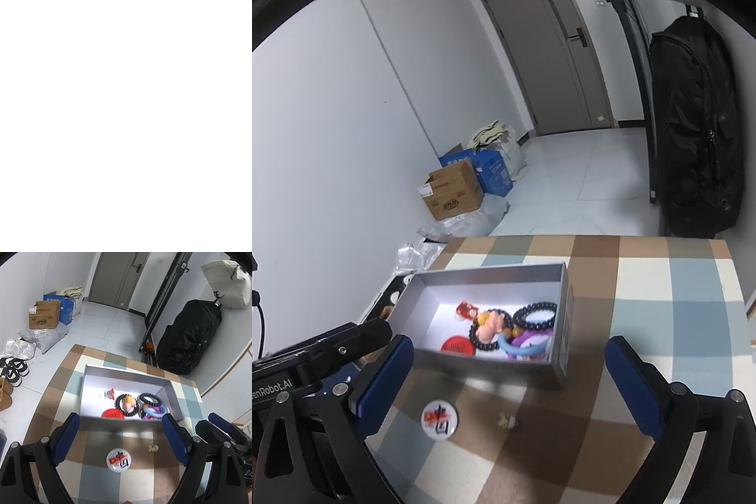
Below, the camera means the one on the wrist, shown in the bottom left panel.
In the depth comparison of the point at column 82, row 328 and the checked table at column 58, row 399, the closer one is the checked table at column 58, row 399.
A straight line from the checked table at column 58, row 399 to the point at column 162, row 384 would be 21.9 cm long.
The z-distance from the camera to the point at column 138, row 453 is 18.2 cm.
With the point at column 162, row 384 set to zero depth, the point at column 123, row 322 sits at 139.1 cm.
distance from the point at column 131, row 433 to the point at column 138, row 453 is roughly 4.1 cm
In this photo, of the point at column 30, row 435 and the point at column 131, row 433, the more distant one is the point at column 131, row 433.
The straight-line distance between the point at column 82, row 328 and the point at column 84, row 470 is 133.8 cm.
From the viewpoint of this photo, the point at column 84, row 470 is 13.4 cm away.
